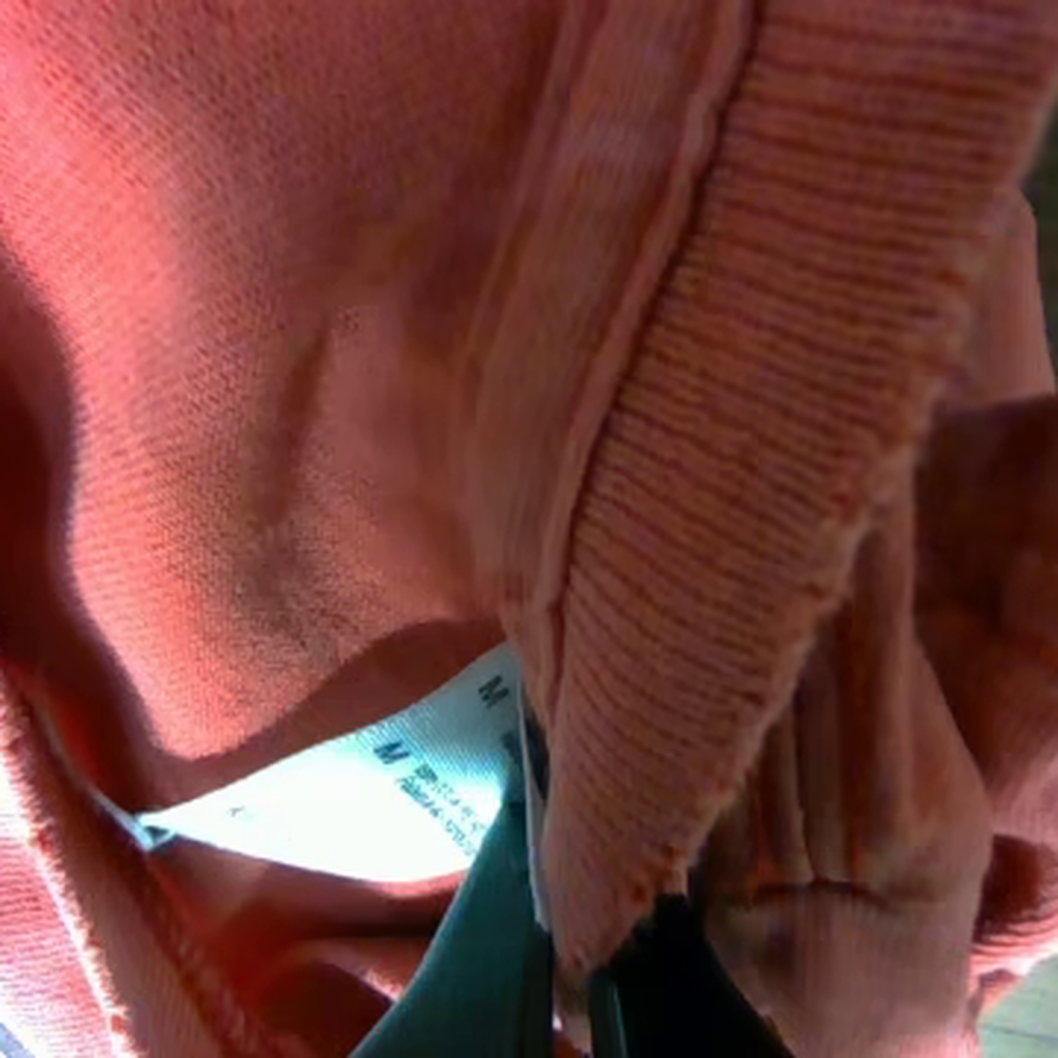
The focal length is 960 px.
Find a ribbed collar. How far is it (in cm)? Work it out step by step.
Position in the image: (718, 442)
Edge pixels: (612, 397), (879, 505)
Apparent size = sqrt((879 - 612)^2 + (505 - 397)^2) = 288 px
Real size ≈ 2.3 cm
Distance = focal length * real size / apparent size = 960 * 2.3 / 288 = 7.7 cm
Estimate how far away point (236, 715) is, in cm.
9.5
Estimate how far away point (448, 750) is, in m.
0.10
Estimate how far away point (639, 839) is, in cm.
7.3
